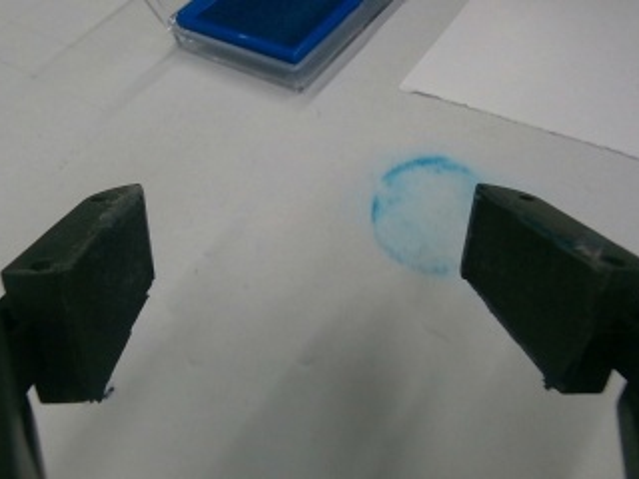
Q1. how far past the point at (x=80, y=294) is the point at (x=398, y=114), depth-wise
Measure in mm. Number only.
A1. 114

Q2. Give me the range from the camera to the point at (x=120, y=264). Measure in mm. Number only.
A2. 86

Q3. Looking at this photo, what's the depth of the point at (x=300, y=310), in mm? Number only.
A3. 142

